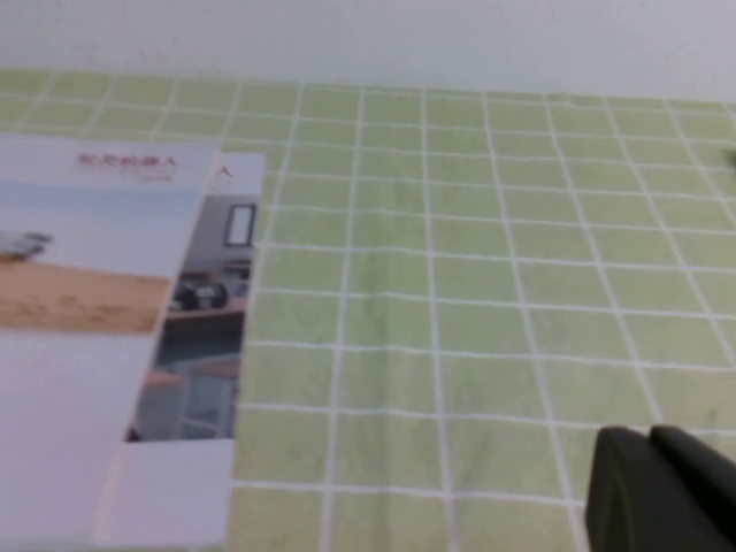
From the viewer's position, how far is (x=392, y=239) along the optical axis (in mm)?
416

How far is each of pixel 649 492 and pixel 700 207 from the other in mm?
413

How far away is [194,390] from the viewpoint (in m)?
0.32

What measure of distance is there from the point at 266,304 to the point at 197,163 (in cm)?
14.7

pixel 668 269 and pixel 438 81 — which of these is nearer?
pixel 668 269

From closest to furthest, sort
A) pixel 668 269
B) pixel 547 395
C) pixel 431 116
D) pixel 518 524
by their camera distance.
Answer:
pixel 518 524
pixel 547 395
pixel 668 269
pixel 431 116

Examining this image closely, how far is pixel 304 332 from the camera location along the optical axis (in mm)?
353

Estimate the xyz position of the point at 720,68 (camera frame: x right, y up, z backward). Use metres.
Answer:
(0.279, 0.175, -0.553)

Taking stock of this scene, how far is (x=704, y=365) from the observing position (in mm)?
346

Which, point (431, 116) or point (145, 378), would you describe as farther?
point (431, 116)

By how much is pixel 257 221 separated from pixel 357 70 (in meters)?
0.20

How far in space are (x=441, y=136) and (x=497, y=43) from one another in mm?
95

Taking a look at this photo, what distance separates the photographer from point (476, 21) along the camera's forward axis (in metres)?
0.53

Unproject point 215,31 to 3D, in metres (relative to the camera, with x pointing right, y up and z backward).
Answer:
(-0.115, 0.199, -0.538)

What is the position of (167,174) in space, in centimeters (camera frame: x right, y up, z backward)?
(-12.9, 7.6, -45.4)

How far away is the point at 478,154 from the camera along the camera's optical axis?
497mm

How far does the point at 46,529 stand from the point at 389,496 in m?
0.13

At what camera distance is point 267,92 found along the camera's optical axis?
21.68 inches

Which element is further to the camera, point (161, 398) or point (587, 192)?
point (587, 192)

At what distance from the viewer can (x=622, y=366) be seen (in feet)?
1.13

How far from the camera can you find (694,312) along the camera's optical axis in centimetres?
37.6

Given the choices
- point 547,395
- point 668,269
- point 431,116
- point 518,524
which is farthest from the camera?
point 431,116

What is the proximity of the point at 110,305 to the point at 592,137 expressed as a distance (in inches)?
14.24
